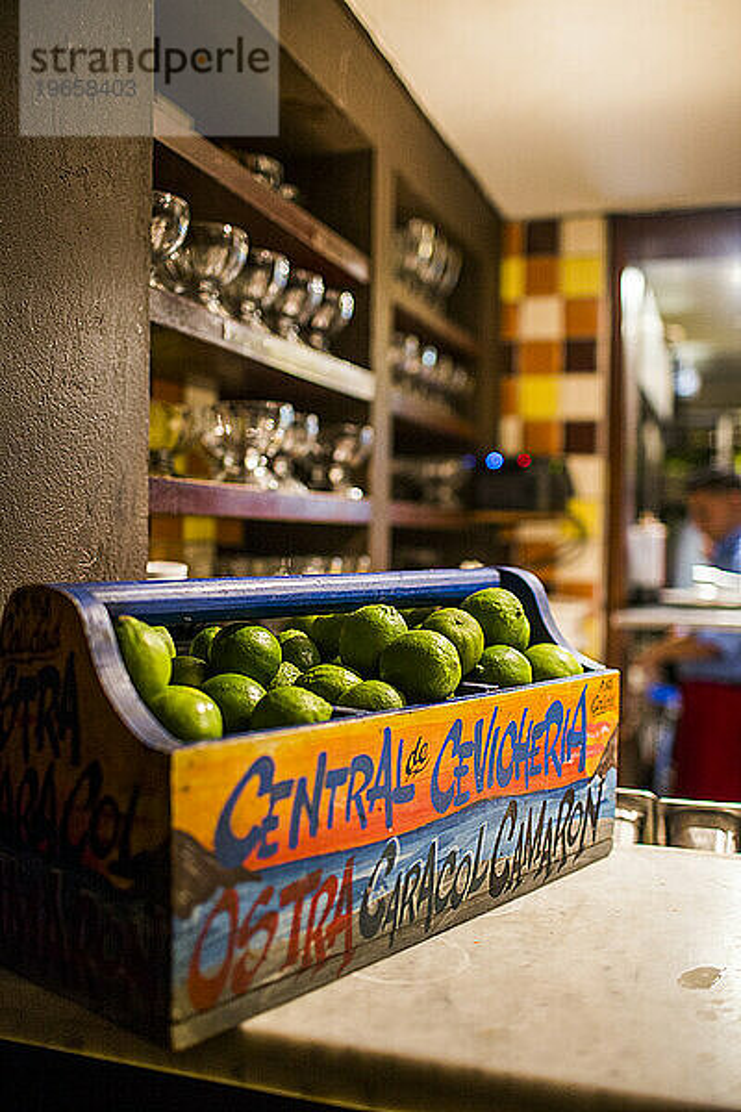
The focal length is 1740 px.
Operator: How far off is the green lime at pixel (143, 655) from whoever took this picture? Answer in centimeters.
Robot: Around 137.4 centimeters.
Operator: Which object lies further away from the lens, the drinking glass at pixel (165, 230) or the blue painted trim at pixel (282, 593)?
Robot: The drinking glass is more distant.
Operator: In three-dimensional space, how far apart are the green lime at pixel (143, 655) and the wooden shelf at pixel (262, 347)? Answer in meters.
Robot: About 0.982 meters, straight-line.
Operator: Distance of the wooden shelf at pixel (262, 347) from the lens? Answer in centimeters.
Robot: 228.9 centimeters, roughly.
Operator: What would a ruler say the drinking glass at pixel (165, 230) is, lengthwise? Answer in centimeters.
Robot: Roughly 10.8 centimeters.
